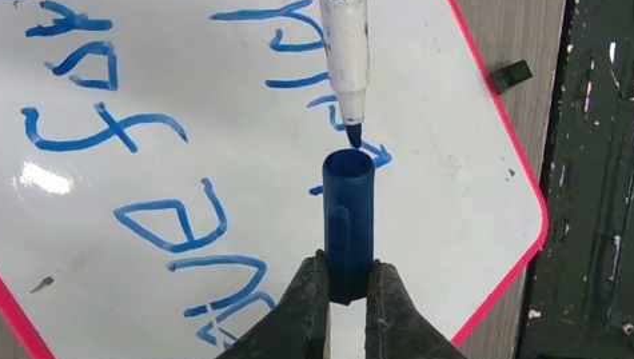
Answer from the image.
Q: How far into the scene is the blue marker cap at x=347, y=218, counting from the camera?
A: Looking through the camera, the blue marker cap at x=347, y=218 is about 0.12 meters away.
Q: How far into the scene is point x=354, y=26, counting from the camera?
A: Looking through the camera, point x=354, y=26 is about 0.10 meters away.
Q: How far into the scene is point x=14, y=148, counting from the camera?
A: Looking through the camera, point x=14, y=148 is about 0.20 meters away.
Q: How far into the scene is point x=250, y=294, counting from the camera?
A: Looking through the camera, point x=250, y=294 is about 0.24 meters away.
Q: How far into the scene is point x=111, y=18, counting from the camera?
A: Looking through the camera, point x=111, y=18 is about 0.23 meters away.
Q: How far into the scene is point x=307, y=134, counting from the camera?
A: Looking through the camera, point x=307, y=134 is about 0.28 meters away.
